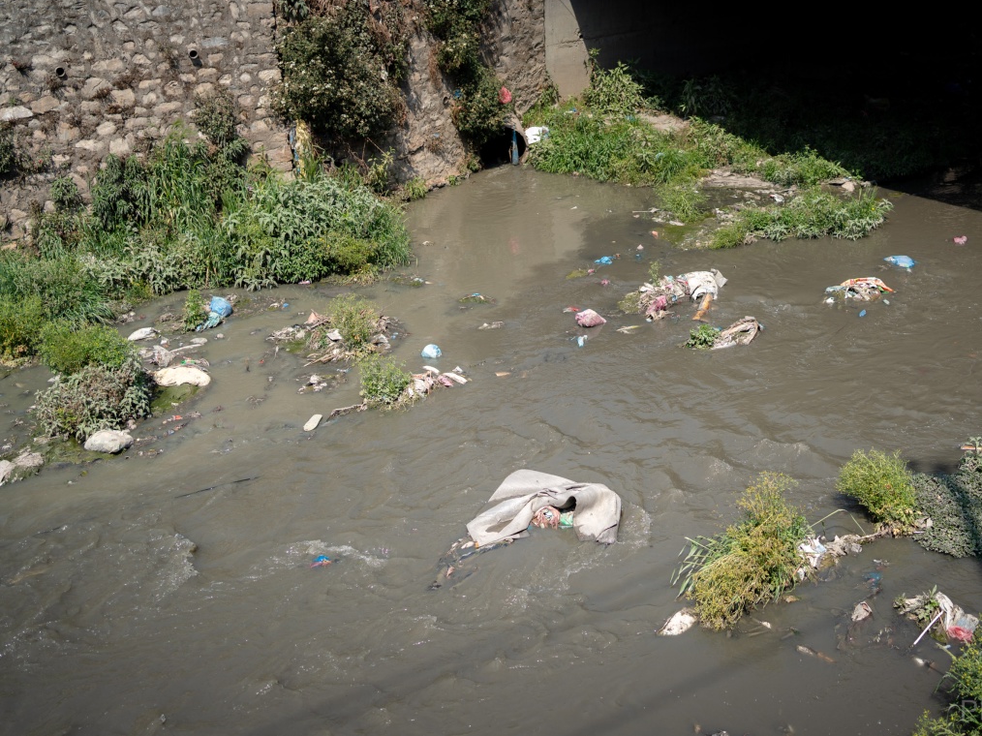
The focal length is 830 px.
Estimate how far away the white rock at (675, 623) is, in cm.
510.5
